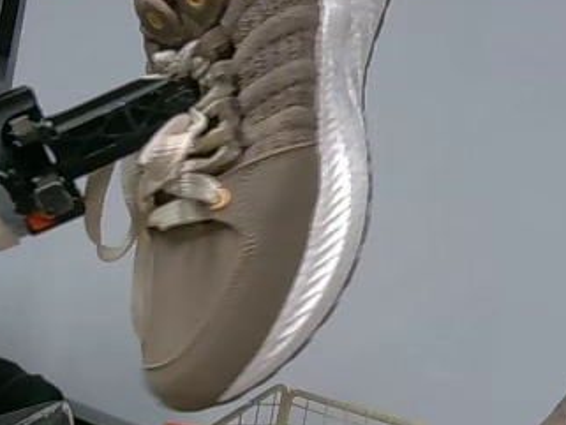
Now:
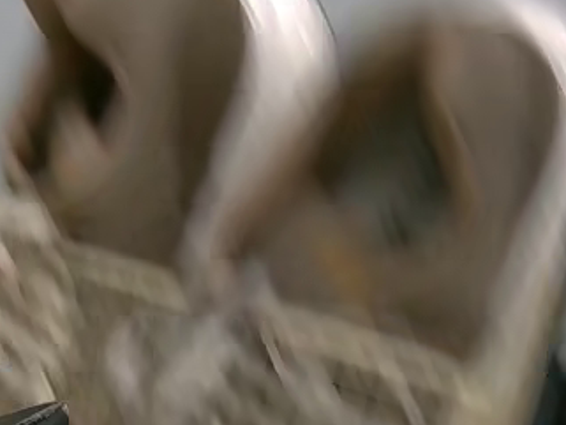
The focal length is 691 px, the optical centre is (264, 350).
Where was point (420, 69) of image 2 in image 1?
out of view
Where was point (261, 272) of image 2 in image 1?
out of view
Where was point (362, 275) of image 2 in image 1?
out of view
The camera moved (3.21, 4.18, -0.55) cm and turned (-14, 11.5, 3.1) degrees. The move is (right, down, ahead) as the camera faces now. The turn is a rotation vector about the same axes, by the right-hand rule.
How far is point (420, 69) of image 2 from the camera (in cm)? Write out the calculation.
Same point in image 1: out of view, so can't triangulate
Estimated depth ~ 18.7 cm
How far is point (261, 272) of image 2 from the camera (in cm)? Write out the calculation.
Same point in image 1: out of view, so can't triangulate
Estimated depth ~ 22.1 cm
